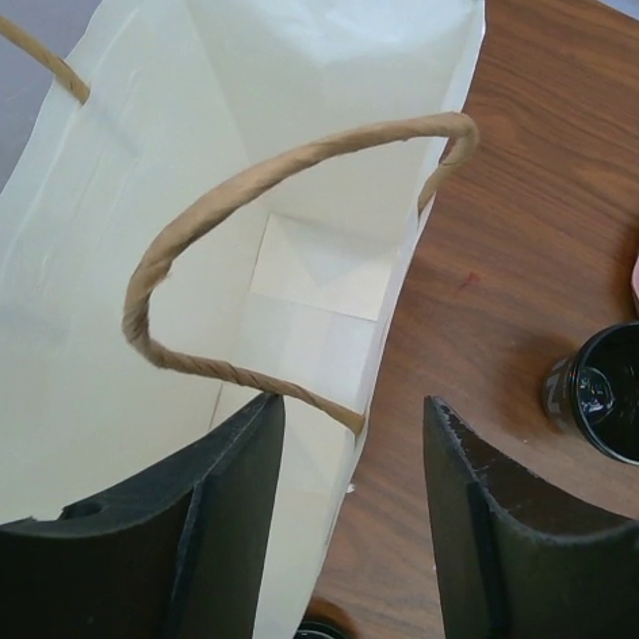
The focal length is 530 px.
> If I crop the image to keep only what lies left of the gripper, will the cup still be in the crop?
no
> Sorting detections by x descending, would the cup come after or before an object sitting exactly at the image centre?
before
